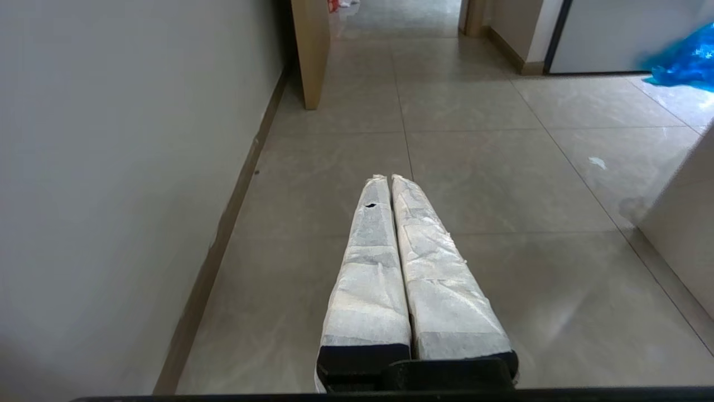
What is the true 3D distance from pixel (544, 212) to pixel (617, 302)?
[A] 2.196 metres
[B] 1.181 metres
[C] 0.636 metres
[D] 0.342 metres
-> D
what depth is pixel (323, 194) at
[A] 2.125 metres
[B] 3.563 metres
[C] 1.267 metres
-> C
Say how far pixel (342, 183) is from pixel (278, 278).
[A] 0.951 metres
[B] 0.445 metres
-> B
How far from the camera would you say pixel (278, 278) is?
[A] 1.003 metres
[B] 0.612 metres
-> A
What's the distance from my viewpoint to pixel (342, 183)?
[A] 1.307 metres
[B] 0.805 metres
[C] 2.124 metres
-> A
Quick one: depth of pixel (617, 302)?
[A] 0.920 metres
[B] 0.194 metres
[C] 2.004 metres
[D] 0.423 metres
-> A
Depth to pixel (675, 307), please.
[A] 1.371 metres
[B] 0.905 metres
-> B
